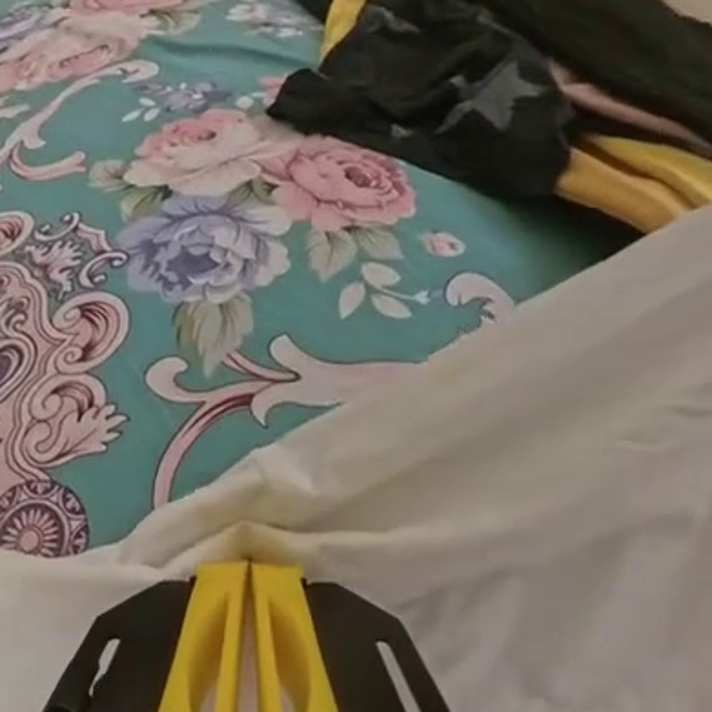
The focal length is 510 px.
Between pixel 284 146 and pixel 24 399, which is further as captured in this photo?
pixel 284 146

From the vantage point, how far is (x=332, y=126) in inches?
15.38

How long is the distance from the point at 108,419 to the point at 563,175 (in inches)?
13.06

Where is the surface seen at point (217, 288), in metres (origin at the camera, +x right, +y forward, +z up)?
(-0.075, 0.291, 0.040)

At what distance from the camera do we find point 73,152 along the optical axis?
354mm

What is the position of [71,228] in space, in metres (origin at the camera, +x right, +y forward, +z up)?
(-0.173, 0.307, 0.095)

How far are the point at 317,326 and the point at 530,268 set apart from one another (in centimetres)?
15.6

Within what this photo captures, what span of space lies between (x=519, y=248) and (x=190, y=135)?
9.50 inches

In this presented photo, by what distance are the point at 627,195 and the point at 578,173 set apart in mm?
42

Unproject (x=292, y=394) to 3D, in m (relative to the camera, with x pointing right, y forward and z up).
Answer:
(-0.032, 0.260, -0.018)

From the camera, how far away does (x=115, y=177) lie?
1.109 ft

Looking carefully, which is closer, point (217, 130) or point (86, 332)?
point (86, 332)

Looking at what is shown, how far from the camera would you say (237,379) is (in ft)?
0.850

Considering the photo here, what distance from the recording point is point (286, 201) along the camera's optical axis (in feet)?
1.117

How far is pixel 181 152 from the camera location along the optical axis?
35.9 centimetres

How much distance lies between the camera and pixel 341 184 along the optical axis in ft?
1.178

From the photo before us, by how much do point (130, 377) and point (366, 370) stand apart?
0.399 ft

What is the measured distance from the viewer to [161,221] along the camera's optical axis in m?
0.316

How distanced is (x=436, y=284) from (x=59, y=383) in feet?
0.719

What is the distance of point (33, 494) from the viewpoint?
0.207 metres
